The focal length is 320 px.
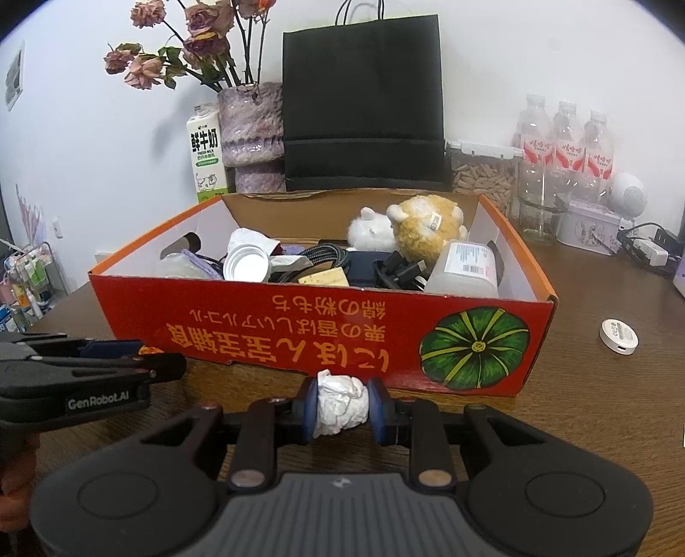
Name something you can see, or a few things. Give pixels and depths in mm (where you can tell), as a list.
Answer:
- crumpled paper ball (341, 403): 133 mm
- white round case (619, 336)
- plastic bottle (467, 268): 175 mm

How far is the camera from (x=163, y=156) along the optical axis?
26.84 inches

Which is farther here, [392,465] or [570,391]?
[570,391]

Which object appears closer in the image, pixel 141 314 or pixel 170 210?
pixel 141 314

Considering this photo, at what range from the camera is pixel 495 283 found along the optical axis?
16.8 cm

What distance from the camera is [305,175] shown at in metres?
0.491

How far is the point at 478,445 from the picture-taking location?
0.232 feet

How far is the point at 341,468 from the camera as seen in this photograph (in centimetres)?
14.8

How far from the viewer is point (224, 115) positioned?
1.503 ft

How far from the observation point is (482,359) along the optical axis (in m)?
0.161

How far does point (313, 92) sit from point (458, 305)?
0.445 metres

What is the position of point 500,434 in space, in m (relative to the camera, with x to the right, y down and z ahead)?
(0.043, 0.034, 0.075)

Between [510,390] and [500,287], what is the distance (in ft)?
0.266

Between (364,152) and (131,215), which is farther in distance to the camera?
(131,215)

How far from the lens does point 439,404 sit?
0.583 feet

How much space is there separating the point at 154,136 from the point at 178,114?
114 mm

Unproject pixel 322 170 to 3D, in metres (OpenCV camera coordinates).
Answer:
(-0.034, -0.224, 0.480)

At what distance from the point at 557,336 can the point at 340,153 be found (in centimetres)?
40.1
